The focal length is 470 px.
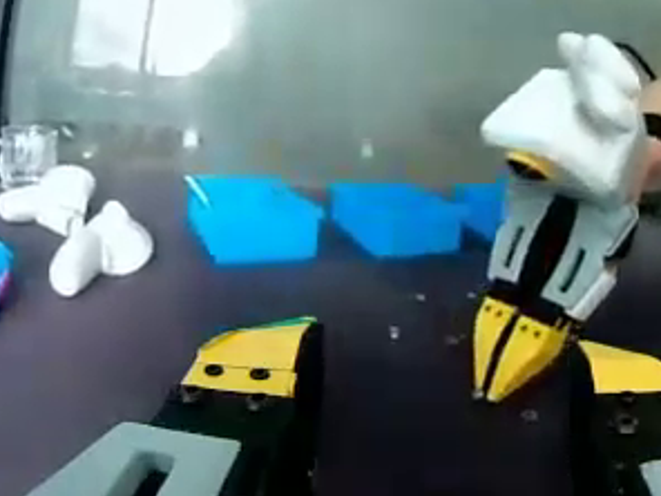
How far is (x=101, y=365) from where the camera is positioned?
0.267 meters

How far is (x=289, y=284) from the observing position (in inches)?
16.97

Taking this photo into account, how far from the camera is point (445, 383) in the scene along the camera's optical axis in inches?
11.34

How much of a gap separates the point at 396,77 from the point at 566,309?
2.237 ft

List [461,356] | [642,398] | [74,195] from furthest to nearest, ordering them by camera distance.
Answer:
[74,195] → [461,356] → [642,398]

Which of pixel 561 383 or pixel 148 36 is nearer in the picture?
pixel 561 383

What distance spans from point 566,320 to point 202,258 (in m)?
0.349

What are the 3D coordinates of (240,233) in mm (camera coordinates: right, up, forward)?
(-86, 11, 449)

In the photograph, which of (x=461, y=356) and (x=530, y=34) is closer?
(x=461, y=356)

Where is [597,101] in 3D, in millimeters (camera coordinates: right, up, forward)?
(117, 61, 177)

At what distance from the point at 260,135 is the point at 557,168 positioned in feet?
2.121

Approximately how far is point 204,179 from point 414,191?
0.923 feet

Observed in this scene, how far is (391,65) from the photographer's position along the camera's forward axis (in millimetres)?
806

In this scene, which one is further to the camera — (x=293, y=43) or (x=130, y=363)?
(x=293, y=43)

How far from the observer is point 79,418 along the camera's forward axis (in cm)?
21.6

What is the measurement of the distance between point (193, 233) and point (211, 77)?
0.328 metres

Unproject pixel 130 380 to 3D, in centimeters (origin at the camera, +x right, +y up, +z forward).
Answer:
(-12.1, -8.4, 25.9)

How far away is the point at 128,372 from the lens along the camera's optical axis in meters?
0.267

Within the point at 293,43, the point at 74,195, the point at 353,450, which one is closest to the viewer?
the point at 353,450

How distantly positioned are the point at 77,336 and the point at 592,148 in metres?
0.332

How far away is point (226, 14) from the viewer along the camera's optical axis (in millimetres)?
702

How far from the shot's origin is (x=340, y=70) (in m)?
0.784

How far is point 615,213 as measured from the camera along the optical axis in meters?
0.214
